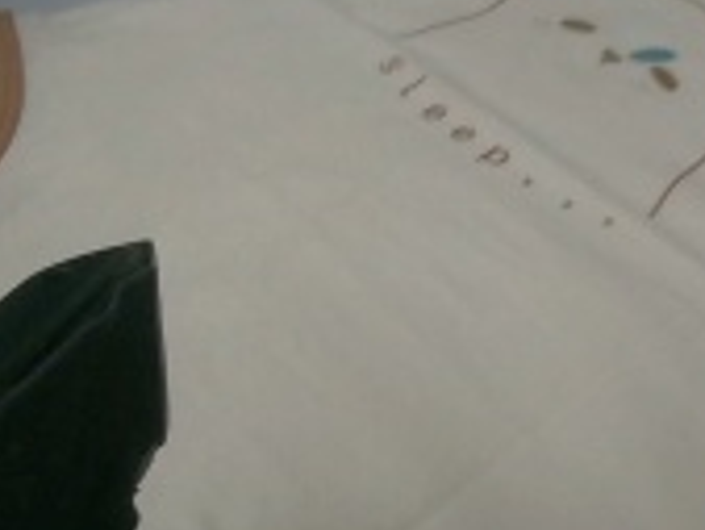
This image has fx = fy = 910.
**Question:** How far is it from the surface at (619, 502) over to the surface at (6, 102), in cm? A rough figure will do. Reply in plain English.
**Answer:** Somewhere around 23 centimeters.

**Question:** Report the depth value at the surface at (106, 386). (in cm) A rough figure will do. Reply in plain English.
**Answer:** Depth: 8 centimeters.

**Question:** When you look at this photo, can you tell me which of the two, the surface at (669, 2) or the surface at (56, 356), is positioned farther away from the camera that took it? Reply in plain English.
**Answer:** It would be the surface at (669, 2).

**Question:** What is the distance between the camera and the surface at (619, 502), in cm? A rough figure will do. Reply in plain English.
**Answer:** The camera is 20 centimeters from the surface at (619, 502).

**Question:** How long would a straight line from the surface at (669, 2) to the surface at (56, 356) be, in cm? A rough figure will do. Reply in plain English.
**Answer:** 32 centimeters or so.

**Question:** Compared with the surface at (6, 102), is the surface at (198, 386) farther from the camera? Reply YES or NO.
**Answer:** NO

